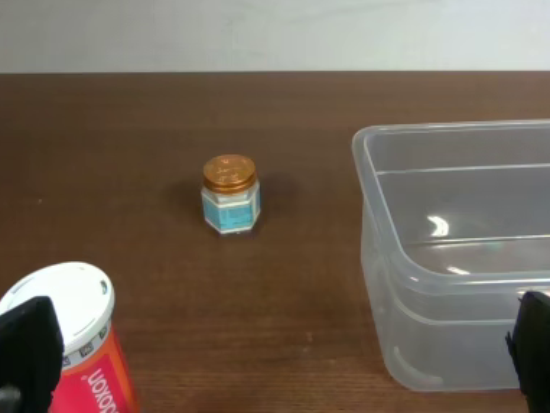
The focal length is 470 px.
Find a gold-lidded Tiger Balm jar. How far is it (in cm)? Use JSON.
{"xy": [230, 195], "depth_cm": 34.0}
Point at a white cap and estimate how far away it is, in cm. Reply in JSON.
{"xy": [74, 282], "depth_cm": 16.3}
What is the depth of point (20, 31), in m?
0.591
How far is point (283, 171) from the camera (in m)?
0.432
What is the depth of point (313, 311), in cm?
30.0
